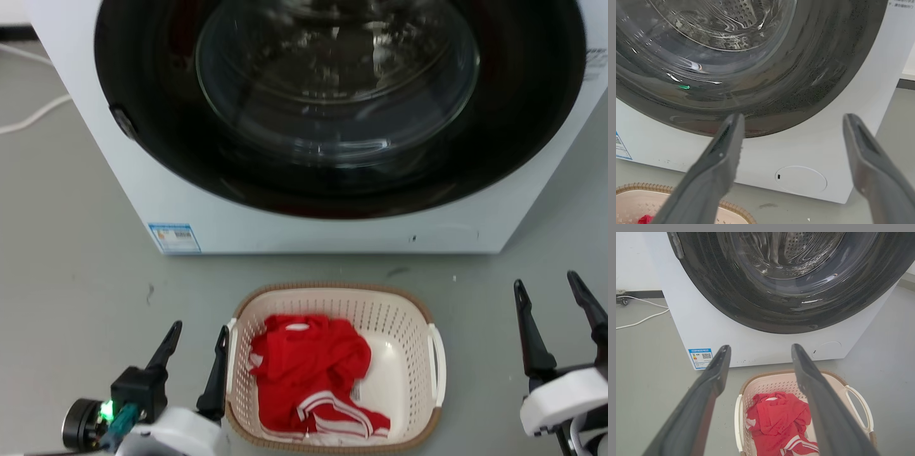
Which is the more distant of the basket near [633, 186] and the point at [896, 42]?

The basket near [633, 186].

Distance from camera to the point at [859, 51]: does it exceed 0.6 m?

No.

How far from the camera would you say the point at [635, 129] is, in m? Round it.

Approx. 0.57 m.

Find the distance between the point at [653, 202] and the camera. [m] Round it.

Approx. 0.49 m.

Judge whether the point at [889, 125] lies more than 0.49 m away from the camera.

Yes.

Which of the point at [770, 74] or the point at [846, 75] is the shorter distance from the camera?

The point at [846, 75].

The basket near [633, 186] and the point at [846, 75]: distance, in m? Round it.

Approx. 0.42 m.

